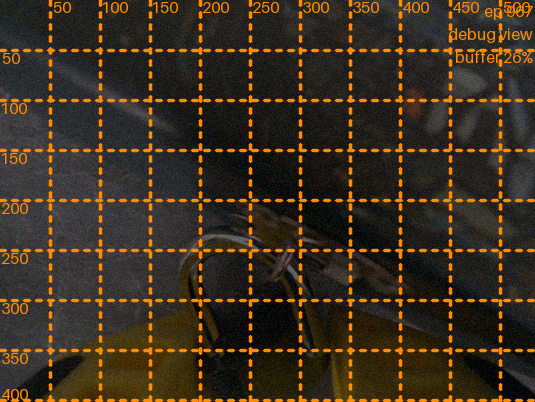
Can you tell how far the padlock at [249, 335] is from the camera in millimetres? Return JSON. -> {"result_mm": 76}
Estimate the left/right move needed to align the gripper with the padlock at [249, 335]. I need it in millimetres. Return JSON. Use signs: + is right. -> {"right_mm": -5}
